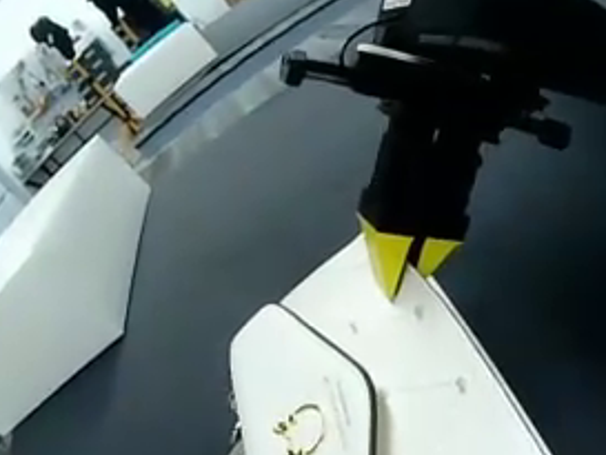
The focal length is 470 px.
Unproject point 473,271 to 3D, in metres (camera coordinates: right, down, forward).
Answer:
(0.112, 0.026, 0.294)

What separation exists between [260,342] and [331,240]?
0.151m

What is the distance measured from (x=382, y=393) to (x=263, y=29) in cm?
139.9

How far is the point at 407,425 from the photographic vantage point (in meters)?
0.181

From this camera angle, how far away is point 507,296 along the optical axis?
0.868 feet

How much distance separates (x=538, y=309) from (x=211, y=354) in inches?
10.52

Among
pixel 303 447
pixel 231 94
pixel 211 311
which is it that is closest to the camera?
pixel 303 447

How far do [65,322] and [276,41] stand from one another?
3.060 feet

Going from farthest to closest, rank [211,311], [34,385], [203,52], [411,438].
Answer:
[203,52], [34,385], [211,311], [411,438]

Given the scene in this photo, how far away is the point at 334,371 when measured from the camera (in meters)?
0.218

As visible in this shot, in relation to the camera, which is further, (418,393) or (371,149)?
(371,149)

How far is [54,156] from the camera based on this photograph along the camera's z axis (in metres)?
4.852

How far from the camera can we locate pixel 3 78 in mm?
4381

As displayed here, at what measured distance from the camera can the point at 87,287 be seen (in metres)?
0.504

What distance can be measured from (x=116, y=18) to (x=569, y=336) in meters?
4.706

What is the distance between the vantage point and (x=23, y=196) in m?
4.606

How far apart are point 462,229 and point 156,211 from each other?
1.961ft

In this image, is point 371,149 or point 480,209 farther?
point 371,149

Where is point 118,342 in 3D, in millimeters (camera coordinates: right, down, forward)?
(-217, 127, 509)

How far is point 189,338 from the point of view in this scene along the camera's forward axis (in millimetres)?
425

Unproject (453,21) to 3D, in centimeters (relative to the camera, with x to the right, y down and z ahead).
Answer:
(4.8, -7.1, 14.1)

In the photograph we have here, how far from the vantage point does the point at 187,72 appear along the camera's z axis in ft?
4.843
